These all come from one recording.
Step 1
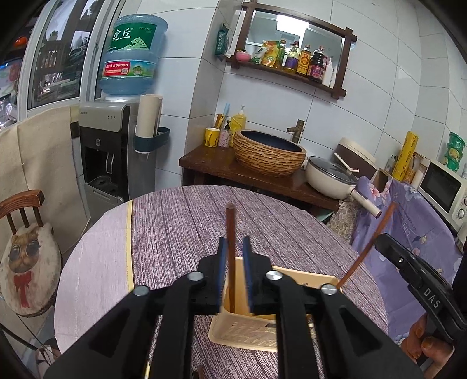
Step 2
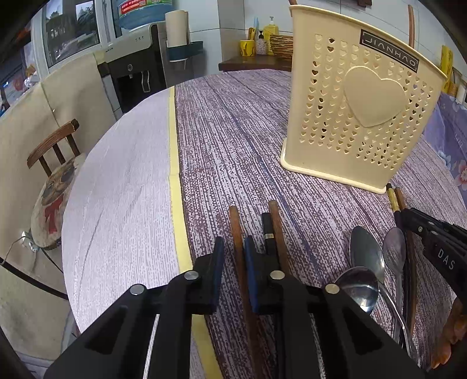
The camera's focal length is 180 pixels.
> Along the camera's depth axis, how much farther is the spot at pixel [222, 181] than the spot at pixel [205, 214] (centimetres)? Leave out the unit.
2.4
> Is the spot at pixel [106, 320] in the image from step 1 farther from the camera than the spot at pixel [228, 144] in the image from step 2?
no
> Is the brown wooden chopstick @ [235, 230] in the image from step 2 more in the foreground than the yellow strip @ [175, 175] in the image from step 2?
yes
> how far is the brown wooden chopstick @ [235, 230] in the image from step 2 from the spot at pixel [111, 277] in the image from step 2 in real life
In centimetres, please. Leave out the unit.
11.3
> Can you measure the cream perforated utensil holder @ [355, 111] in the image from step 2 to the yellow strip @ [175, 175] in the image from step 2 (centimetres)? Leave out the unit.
17.8
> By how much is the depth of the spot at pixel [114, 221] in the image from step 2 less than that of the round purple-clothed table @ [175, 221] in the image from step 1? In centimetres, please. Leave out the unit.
28.5
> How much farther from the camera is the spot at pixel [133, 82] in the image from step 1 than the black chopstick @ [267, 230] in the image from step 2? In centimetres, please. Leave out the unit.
40.1
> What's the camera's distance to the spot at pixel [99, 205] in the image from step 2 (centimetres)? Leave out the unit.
15.7
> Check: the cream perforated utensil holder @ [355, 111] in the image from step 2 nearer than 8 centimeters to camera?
no
